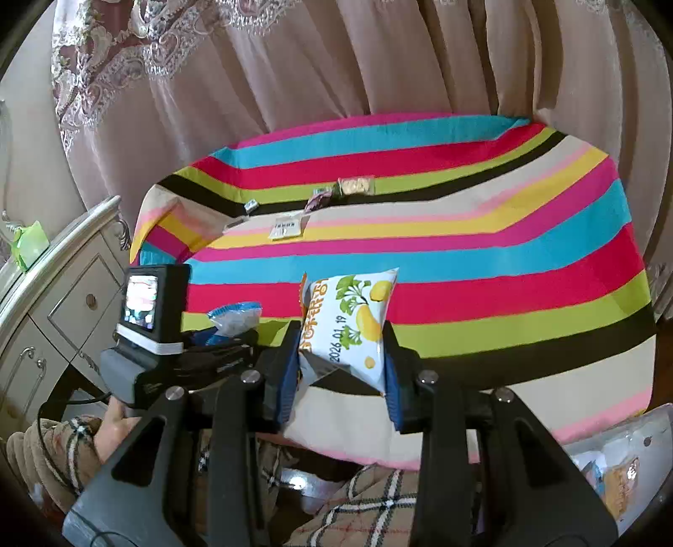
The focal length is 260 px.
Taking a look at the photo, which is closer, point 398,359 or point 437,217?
point 398,359

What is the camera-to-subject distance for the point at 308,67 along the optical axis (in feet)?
1.469

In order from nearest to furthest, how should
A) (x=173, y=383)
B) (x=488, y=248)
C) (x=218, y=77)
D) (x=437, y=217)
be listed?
(x=173, y=383)
(x=488, y=248)
(x=437, y=217)
(x=218, y=77)

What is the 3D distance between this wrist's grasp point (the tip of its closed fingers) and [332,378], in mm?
127

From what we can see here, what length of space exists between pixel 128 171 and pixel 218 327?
62.6cm

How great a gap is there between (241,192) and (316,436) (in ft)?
1.921

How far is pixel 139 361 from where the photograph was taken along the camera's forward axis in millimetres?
135

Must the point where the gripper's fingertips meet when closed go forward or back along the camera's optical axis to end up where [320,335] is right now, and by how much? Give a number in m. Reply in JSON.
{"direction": "back", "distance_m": 0.023}

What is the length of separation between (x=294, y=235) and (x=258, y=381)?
1.295 feet

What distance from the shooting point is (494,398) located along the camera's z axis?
6.5cm

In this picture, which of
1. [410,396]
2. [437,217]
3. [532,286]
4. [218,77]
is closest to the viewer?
[410,396]

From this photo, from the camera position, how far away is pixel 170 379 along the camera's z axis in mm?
143

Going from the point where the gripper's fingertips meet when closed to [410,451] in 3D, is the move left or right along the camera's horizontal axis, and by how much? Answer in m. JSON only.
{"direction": "right", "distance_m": 0.056}

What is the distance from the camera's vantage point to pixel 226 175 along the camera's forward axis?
59.1 centimetres

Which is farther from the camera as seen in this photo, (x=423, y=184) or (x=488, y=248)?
(x=423, y=184)

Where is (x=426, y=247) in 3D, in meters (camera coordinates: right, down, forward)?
(0.125, -0.023, 0.361)

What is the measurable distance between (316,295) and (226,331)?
196mm

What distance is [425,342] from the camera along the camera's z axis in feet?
0.798

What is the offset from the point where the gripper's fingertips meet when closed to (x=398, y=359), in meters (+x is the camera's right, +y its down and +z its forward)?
(0.021, 0.000, -0.038)

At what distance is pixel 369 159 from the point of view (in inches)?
21.45

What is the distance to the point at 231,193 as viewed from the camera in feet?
1.947

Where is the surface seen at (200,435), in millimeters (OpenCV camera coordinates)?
(-46, 57, 62)

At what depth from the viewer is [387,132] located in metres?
0.523

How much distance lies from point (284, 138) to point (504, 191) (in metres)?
0.515

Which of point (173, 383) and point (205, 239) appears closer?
point (173, 383)

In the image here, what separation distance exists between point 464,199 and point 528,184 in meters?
0.127

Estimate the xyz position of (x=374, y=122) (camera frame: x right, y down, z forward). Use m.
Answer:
(0.077, -0.322, 0.526)
